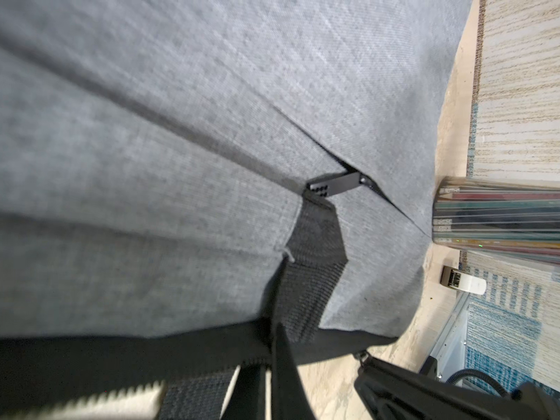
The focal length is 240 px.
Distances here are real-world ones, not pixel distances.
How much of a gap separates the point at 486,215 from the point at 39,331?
0.350 m

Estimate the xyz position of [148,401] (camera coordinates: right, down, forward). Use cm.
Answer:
(-5.3, 7.2, 9.5)

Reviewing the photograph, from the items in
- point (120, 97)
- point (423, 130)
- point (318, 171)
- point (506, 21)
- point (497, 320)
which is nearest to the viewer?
point (120, 97)

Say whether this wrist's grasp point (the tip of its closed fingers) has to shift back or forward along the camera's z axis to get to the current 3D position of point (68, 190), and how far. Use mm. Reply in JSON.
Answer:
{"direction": "back", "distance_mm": 44}

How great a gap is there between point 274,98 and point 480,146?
505mm

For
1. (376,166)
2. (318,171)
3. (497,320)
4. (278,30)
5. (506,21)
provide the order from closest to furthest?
(278,30) → (318,171) → (376,166) → (506,21) → (497,320)

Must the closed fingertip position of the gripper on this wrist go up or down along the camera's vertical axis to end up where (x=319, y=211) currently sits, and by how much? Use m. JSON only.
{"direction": "up", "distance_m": 0.048}

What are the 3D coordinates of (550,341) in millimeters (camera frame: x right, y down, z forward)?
(481, 219, 433)

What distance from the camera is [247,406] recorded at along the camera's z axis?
0.213 feet

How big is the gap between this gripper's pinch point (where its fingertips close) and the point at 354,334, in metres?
0.085

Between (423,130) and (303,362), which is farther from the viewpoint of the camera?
(423,130)

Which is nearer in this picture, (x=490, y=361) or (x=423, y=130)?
(x=423, y=130)

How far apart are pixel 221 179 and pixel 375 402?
15.2cm

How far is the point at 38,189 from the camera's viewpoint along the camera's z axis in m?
0.049

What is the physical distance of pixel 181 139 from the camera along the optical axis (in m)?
0.064

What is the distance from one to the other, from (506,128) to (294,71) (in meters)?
0.490

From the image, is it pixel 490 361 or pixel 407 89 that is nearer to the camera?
pixel 407 89

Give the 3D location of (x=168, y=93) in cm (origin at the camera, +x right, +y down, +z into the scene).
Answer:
(-2.9, -2.8, 6.0)

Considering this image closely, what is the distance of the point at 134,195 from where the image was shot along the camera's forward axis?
0.060 m

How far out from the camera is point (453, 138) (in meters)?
0.311

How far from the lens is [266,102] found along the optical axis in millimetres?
78

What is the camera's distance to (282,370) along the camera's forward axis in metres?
0.072

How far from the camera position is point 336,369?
0.638 feet

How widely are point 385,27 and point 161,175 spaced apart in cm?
12.2

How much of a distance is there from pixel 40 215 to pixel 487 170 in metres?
0.573

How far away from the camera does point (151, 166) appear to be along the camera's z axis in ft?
0.199

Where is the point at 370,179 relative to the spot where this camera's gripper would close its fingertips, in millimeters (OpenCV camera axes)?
(53, -65, 36)
